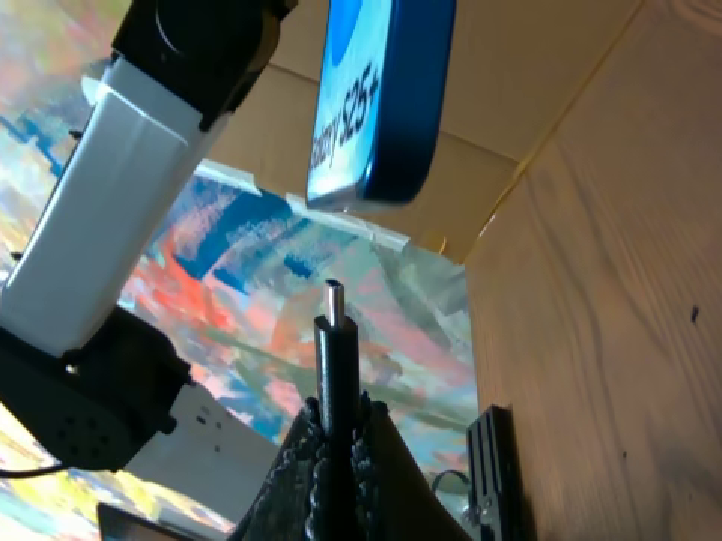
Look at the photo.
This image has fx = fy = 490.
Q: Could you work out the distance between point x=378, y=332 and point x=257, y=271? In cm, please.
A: Roughly 28.7 centimeters
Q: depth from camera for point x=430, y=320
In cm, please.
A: Roughly 101.5 centimeters
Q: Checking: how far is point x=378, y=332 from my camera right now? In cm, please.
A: Roughly 105.4 centimeters
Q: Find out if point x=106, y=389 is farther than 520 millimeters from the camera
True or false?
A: False
